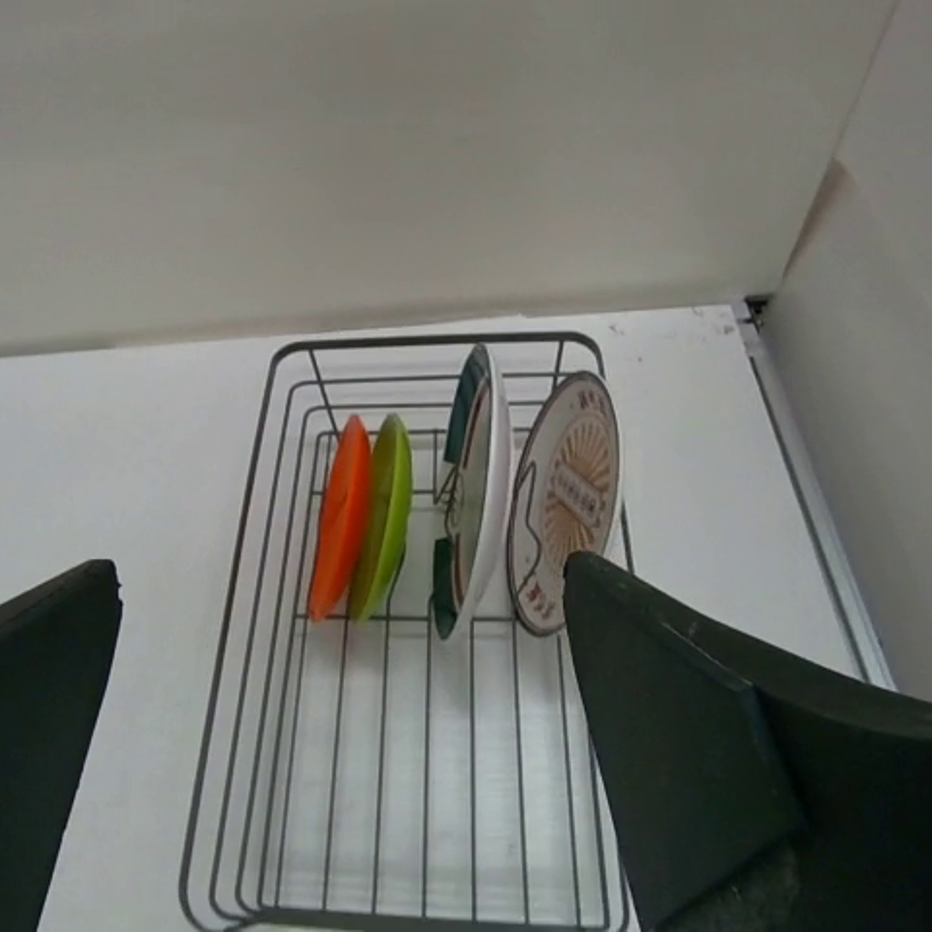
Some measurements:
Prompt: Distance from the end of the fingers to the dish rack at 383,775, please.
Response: 410 mm.

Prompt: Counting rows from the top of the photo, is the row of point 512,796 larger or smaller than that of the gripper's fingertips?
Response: Larger.

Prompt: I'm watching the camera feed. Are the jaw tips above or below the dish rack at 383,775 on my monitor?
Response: Above.

